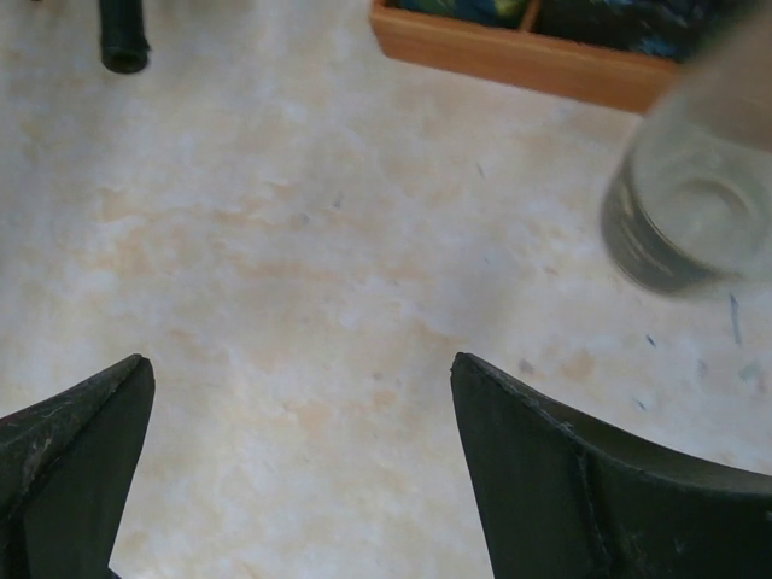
how far to the orange-brown compartment tray at column 588, row 72 from the fingertips
Report lengths in centimetres.

23.0 centimetres.

